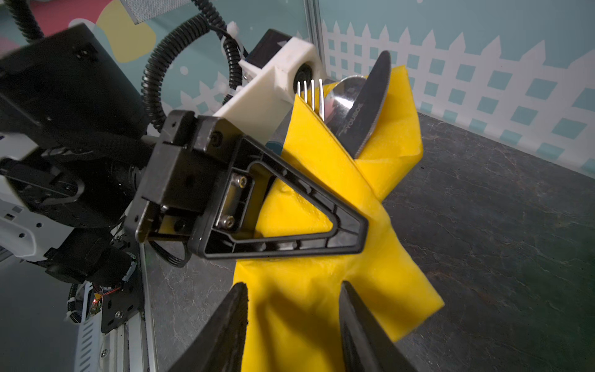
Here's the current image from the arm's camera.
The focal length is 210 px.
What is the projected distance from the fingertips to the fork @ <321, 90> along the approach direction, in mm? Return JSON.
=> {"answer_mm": 73}
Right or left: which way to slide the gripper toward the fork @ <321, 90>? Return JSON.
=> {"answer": "right"}
